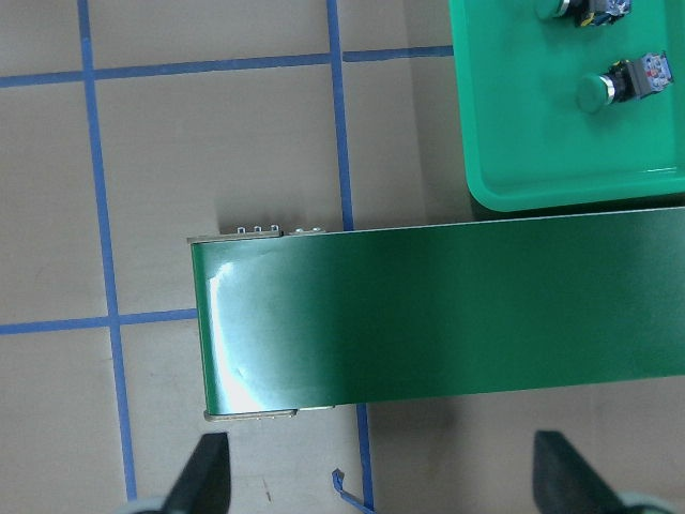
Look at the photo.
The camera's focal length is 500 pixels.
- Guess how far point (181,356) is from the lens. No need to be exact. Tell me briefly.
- Point (181,356) sits about 50 cm away.
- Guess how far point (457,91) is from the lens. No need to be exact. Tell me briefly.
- Point (457,91) sits about 49 cm away.
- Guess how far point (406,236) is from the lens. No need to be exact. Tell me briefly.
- Point (406,236) sits about 42 cm away.
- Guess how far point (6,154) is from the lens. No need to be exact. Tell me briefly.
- Point (6,154) sits about 48 cm away.
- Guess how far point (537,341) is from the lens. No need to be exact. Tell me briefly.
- Point (537,341) sits about 43 cm away.
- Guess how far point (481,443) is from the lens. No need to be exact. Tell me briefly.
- Point (481,443) sits about 51 cm away.
